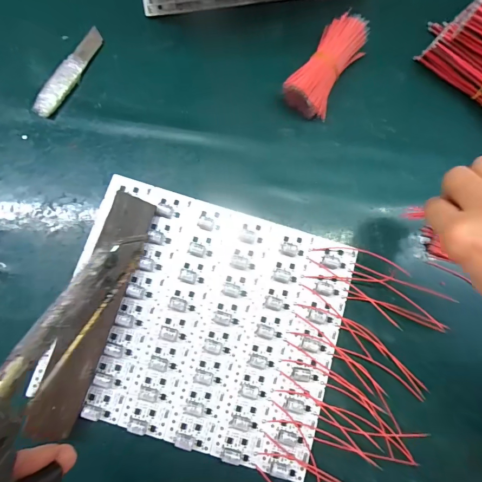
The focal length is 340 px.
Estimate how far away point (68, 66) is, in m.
0.33
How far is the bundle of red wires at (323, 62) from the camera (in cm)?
33.6
